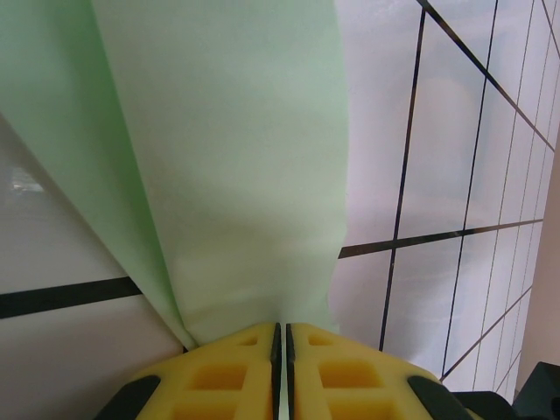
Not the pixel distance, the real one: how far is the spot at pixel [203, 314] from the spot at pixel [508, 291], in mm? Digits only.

406

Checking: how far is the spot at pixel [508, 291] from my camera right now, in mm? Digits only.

376

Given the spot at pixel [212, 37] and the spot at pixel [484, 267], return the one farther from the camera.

spot at pixel [484, 267]

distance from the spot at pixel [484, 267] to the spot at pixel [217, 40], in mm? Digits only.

283

